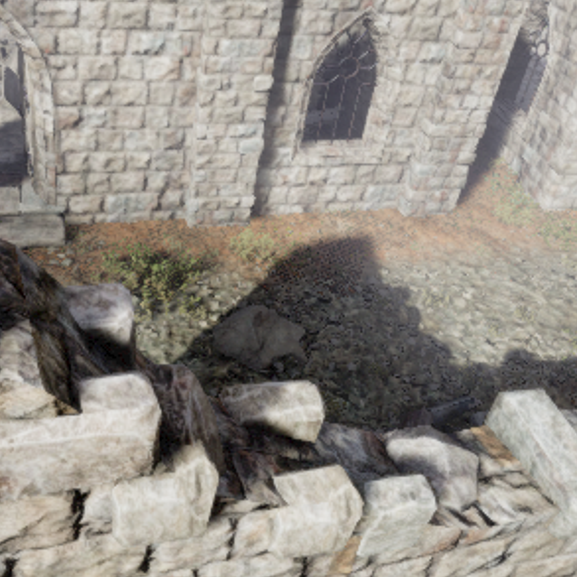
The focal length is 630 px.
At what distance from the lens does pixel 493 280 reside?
511 inches

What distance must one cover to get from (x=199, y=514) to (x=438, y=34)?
11374mm

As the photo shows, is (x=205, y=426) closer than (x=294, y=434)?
Yes

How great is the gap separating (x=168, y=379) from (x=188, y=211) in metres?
9.99

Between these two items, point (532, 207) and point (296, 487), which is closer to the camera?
point (296, 487)

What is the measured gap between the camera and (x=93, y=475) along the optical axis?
2.49 m

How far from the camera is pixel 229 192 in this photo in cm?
1254

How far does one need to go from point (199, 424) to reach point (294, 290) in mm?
8919

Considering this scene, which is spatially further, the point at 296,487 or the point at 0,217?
the point at 0,217

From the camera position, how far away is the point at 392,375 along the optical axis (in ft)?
34.3

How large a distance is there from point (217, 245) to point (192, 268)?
130cm

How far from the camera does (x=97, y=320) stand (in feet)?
8.98

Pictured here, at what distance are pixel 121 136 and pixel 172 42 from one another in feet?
6.76

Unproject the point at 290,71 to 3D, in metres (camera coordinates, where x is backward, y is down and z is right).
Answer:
(-11.53, -4.16, 0.02)

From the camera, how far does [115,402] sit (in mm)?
2392

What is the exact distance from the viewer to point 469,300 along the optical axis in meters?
12.4

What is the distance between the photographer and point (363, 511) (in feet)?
11.6

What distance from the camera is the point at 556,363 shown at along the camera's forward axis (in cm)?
1132

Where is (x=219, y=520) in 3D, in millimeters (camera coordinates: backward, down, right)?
(-3115, 1043, -331)

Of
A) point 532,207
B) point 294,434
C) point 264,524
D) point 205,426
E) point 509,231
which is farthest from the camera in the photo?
point 532,207

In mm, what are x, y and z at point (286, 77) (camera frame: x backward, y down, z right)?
(-11589, -4062, -52)

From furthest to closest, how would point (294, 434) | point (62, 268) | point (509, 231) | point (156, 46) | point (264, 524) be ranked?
point (509, 231), point (62, 268), point (156, 46), point (294, 434), point (264, 524)

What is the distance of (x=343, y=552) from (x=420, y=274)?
31.2ft
